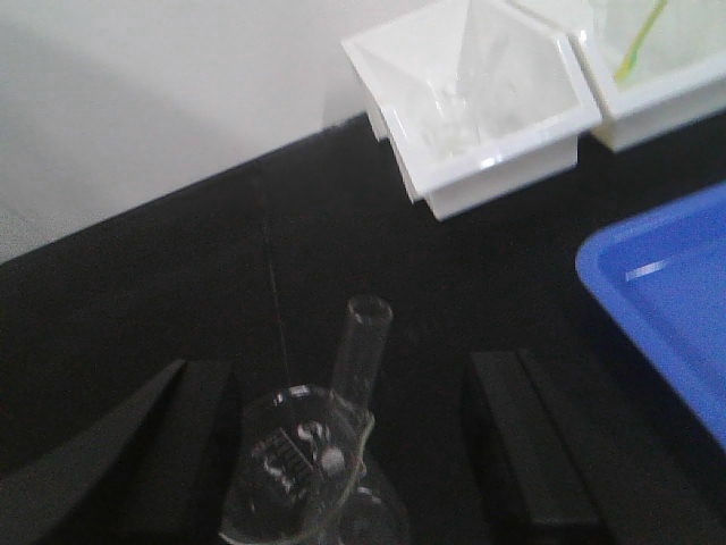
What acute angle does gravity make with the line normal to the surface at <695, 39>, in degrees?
74
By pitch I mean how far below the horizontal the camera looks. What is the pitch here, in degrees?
40
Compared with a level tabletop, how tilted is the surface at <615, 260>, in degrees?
65
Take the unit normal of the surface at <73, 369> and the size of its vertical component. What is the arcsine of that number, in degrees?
90
